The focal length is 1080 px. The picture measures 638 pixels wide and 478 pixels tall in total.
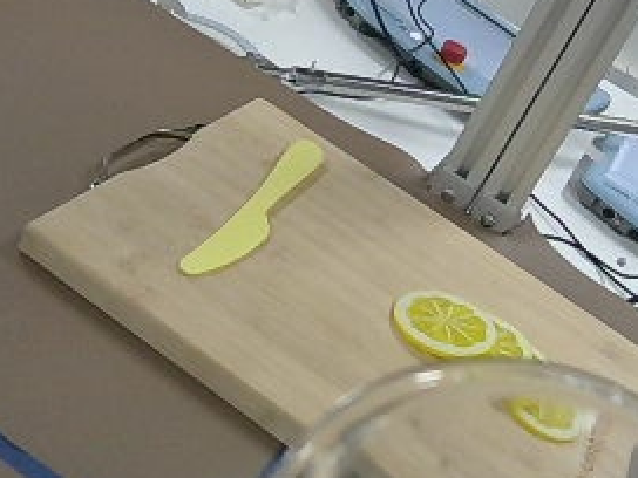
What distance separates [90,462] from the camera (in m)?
0.48

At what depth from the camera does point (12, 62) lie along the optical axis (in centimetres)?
68.9

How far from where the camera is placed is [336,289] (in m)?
0.61

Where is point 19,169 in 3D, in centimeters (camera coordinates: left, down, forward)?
(16.5, -3.9, 61.1)

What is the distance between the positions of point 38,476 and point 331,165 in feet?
1.00

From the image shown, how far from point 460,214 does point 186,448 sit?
0.30 metres

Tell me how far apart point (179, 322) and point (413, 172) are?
0.905 ft

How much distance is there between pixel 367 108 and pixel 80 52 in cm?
37.5

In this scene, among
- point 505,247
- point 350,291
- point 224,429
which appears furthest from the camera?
point 505,247

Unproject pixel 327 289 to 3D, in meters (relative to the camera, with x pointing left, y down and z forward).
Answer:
(-0.005, 0.027, 0.605)

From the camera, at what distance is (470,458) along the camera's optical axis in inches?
8.14

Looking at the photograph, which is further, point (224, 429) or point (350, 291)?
point (350, 291)

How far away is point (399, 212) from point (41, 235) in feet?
0.78

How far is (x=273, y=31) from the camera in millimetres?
1108

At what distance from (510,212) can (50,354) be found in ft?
1.12

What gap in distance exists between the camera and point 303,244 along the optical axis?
0.63 meters

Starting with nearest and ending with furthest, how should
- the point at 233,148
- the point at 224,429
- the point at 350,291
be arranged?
the point at 224,429, the point at 350,291, the point at 233,148

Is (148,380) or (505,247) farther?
(505,247)

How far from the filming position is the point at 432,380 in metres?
0.20

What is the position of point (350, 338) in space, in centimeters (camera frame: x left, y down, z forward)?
(-1.7, 5.2, 58.2)

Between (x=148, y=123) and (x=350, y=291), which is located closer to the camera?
(x=350, y=291)

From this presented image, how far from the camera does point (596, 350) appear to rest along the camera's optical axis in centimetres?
66.4

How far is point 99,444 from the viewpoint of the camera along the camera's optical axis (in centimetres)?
48.9
